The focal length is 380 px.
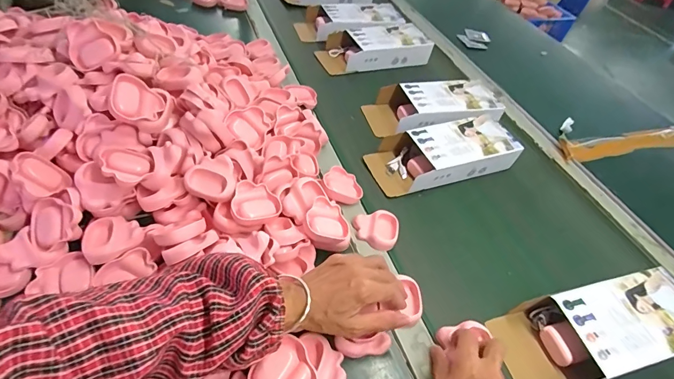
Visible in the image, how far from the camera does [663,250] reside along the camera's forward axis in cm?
59.0

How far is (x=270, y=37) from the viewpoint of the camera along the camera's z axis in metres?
1.070

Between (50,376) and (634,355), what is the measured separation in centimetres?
53.3

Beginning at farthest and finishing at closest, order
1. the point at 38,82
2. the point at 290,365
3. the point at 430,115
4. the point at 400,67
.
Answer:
the point at 400,67 → the point at 430,115 → the point at 38,82 → the point at 290,365

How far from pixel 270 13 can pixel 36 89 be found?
0.642 m

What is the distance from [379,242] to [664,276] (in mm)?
366

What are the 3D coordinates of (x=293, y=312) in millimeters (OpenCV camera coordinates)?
(-43, 120, 373)

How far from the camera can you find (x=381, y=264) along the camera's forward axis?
43.4cm

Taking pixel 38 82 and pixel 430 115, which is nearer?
pixel 38 82

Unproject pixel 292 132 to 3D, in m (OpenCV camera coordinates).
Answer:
(-0.069, -0.088, 0.591)

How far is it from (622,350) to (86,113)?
0.679m

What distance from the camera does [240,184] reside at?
492mm

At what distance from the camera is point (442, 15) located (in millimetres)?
1863

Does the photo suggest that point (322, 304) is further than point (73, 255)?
No

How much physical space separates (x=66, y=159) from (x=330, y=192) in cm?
34.6

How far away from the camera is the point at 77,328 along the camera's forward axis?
0.879 ft

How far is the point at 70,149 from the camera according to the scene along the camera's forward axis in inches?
19.48

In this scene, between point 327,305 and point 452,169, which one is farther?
point 452,169

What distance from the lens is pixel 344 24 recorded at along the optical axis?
0.817 m

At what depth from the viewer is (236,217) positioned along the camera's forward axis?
1.518 feet

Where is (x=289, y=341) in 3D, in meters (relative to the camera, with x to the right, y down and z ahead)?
(-0.049, 0.157, 0.393)

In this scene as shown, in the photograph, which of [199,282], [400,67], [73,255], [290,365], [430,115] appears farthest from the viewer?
[400,67]

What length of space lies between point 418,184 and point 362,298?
245 mm
